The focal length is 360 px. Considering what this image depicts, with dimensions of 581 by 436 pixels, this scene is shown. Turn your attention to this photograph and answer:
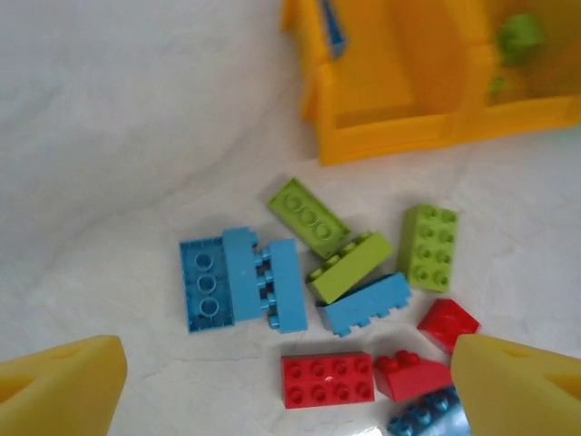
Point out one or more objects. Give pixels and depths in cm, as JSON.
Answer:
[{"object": "lime brick", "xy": [520, 36], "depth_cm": 31.8}, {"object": "red brick", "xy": [327, 380], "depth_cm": 24.8}]

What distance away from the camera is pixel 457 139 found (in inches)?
11.30

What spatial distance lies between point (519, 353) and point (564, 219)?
1.045ft

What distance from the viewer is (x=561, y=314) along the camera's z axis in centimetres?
30.0

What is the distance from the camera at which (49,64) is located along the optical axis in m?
0.293

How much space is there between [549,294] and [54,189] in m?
0.416

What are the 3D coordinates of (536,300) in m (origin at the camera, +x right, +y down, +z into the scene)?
(0.215, 0.069, 0.301)

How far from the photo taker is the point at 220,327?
240mm

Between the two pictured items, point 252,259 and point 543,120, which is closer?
point 252,259

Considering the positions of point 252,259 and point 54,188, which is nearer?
point 252,259

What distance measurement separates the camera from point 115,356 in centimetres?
8.9

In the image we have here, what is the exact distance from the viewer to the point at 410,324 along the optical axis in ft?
0.927

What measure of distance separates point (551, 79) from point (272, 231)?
0.289 m

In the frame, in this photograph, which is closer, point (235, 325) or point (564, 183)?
point (235, 325)

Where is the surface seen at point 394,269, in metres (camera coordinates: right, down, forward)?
(0.089, 0.041, 0.291)

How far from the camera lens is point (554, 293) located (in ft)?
0.997

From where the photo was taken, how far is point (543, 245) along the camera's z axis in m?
0.313

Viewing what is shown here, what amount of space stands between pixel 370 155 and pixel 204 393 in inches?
8.51
